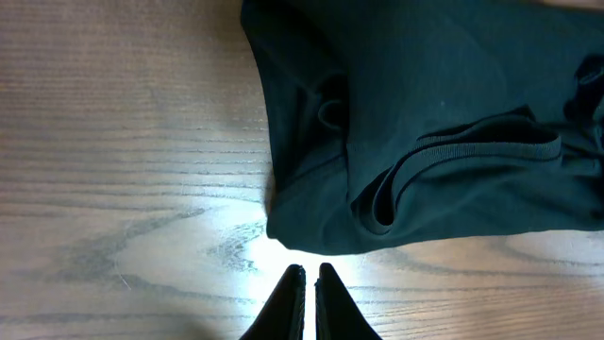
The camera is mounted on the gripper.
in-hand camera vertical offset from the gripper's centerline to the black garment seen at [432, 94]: Up by 3.6 cm
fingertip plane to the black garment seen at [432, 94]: 9.6 cm
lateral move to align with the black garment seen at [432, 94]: Right by 7.0 cm
